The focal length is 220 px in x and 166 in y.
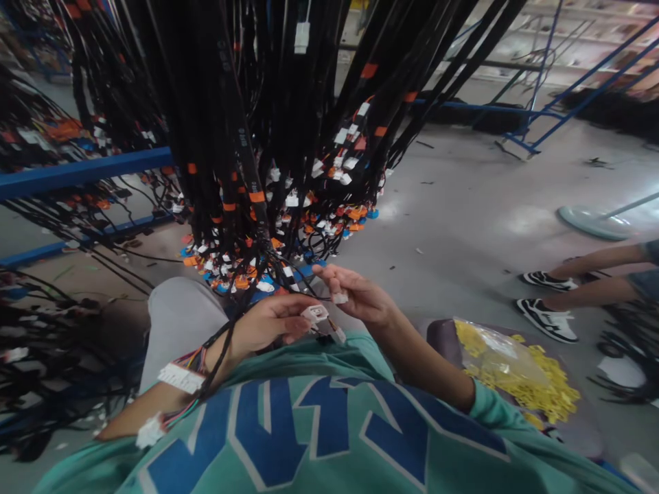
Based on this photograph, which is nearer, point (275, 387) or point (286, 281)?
point (275, 387)

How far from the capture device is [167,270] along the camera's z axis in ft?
3.080

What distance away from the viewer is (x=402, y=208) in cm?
174.4

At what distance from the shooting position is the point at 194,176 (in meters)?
0.292

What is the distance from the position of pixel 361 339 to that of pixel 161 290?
437 millimetres

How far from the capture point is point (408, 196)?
1.837m

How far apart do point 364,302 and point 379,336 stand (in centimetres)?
6.2

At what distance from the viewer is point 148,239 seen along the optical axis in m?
0.925

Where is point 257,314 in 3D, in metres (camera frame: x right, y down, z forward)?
(-0.080, 0.100, 0.230)

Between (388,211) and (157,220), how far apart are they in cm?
146.5

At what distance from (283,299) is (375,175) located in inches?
17.34

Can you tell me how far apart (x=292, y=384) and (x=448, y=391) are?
7.43 inches

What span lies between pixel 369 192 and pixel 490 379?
61.0 cm

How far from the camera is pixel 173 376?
183 mm

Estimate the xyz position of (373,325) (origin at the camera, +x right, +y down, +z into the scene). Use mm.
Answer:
(53, 136, 302)

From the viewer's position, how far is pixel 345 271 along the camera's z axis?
0.310 meters

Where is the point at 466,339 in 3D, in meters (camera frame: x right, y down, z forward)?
(0.315, 0.293, 0.601)

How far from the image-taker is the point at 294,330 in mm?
220

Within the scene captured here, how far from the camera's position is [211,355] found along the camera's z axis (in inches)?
8.62
